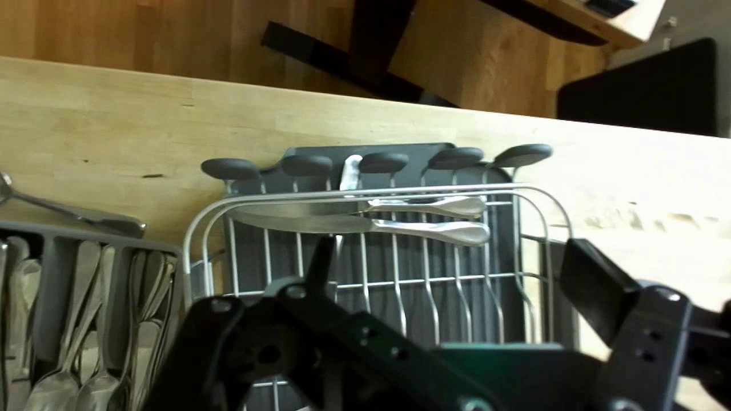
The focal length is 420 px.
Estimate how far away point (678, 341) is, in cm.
8.9
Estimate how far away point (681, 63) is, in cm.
105.0
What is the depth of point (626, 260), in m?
0.48
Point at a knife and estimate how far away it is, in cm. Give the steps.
Location: (463, 233)
Edge pixels: (235, 214), (488, 235)
Size in pixels = √((488 − 235)² + (235 − 214)²) = 254 px
Actual size ≈ 24.3 cm
Distance from the camera = focal length × actual size ÷ size in pixels = 420 × 24.3 ÷ 254 = 40.2 cm
